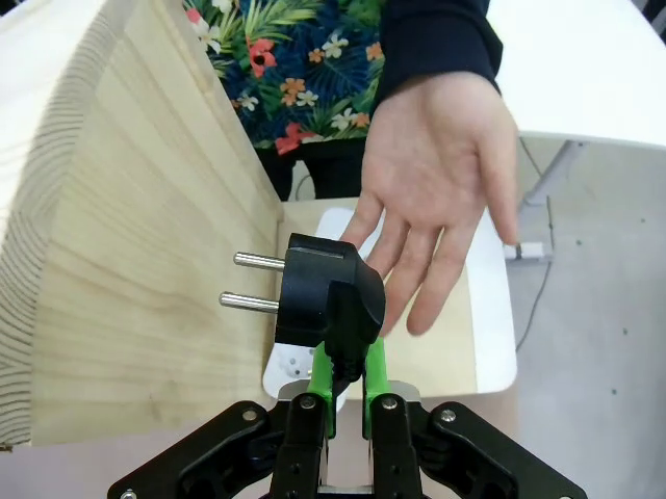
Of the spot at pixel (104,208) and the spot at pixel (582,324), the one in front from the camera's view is the spot at pixel (104,208).
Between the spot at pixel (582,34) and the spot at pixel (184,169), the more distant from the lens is the spot at pixel (582,34).
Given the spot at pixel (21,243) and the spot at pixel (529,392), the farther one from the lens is the spot at pixel (529,392).
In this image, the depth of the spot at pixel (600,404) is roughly 105.9 centimetres.
